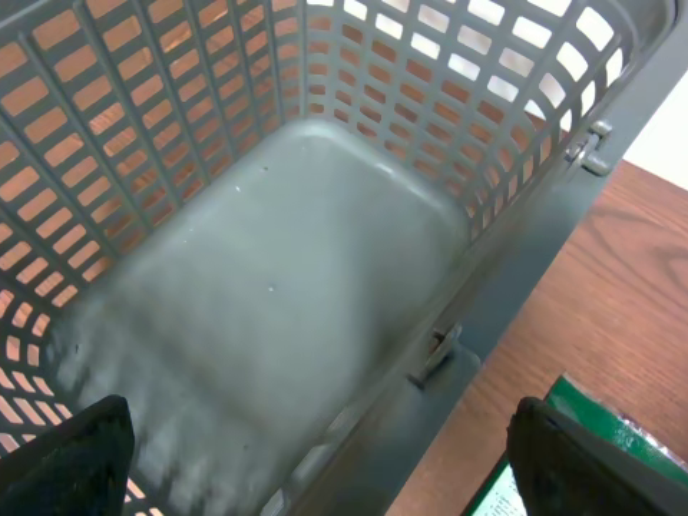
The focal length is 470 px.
Compute the depth of the point at [655, 263] in camera coordinates.
a: 231 mm b: 487 mm
Answer:
b
So how far is the point at [265, 473] from the point at [396, 62]?
a: 491 mm b: 697 mm c: 346 mm d: 244 mm
Answer:
c
is the point at [396, 62] behind the point at [682, 350] depth-wise
a: Yes b: No
Answer:
b
